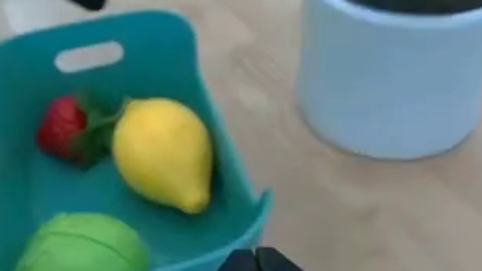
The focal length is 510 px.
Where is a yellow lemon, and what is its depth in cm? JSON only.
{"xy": [163, 150], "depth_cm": 21.4}
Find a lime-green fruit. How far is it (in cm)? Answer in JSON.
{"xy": [85, 251], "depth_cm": 17.6}
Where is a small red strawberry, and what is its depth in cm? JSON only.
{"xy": [76, 126], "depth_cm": 24.7}
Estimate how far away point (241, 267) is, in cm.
9.3
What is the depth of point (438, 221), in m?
0.223
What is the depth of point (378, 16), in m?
0.204
